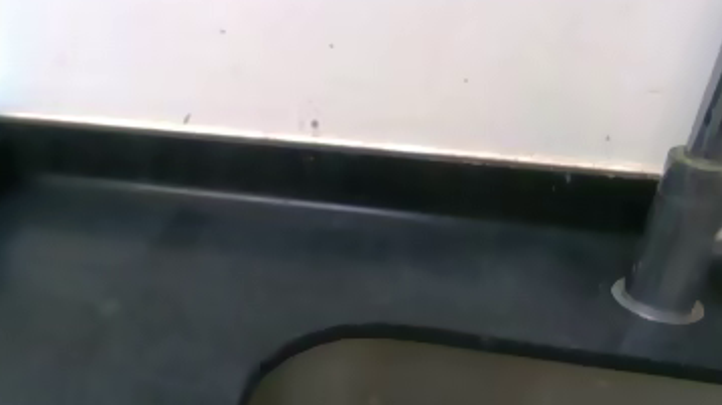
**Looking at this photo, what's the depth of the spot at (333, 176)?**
19.5 in or so.

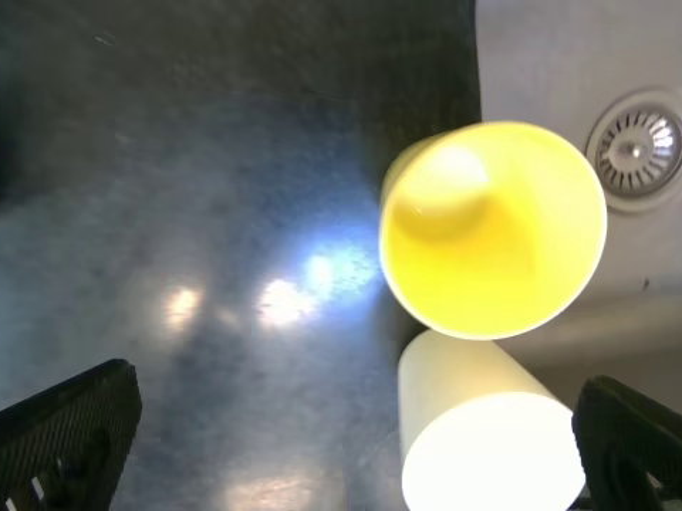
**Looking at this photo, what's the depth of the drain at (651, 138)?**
9.6 in or so.

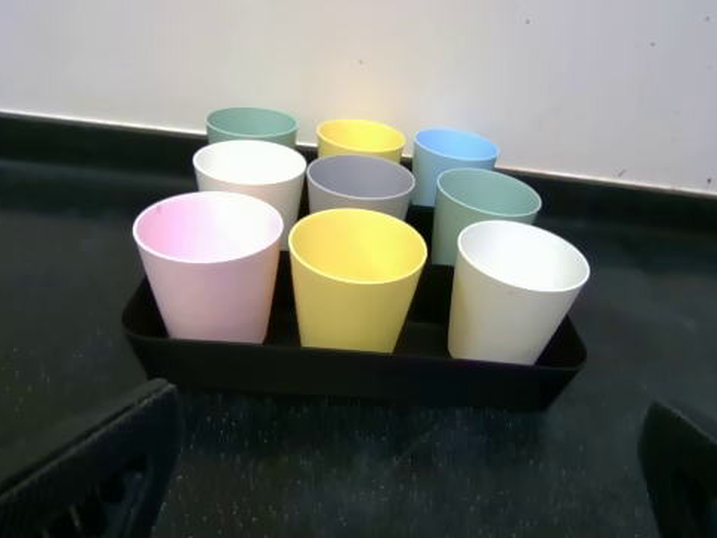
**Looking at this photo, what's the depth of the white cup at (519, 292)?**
9.9 in or so.

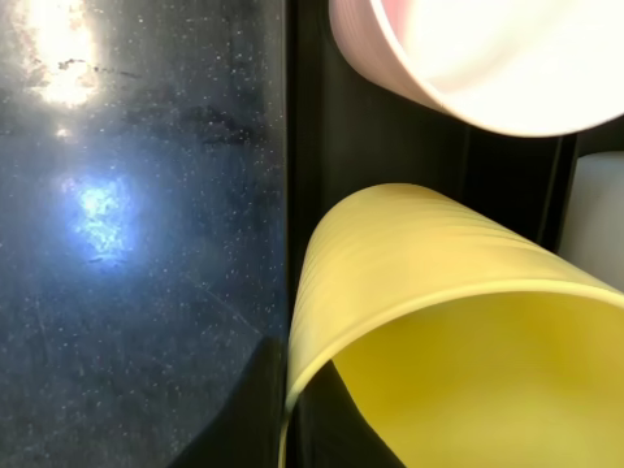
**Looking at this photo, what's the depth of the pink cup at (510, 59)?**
5.9 in or so.

